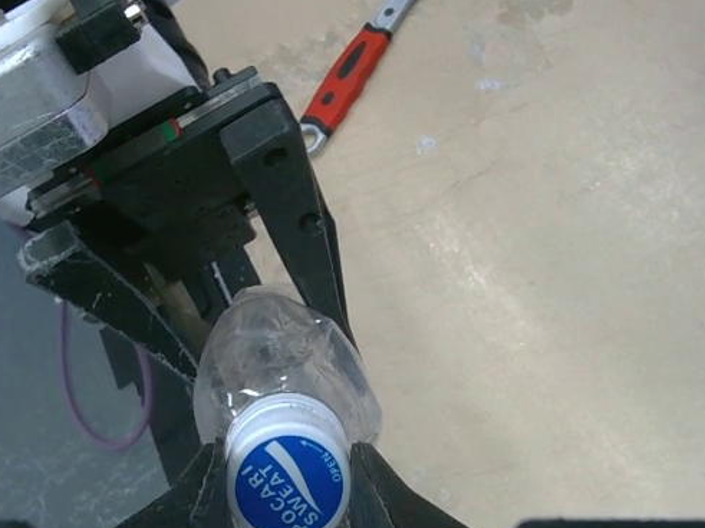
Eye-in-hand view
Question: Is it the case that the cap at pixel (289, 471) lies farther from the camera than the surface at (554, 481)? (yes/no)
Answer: No.

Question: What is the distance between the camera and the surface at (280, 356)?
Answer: Roughly 18.7cm.

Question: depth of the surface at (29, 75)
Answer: It's roughly 12.1cm from the lens.

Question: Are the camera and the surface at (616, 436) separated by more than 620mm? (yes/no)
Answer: No.

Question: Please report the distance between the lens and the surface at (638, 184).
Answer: Depth: 46.4cm.

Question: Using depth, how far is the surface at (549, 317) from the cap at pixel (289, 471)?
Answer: About 36.7cm.

